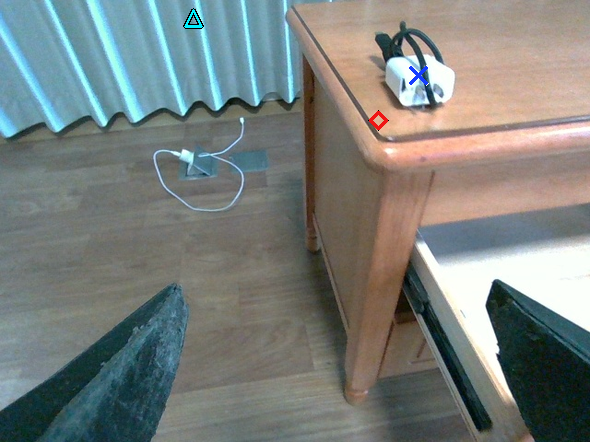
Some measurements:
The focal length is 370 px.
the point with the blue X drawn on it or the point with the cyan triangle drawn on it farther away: The point with the cyan triangle drawn on it
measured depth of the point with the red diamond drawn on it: 260 mm
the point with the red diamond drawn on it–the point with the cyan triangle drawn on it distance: 1188 mm
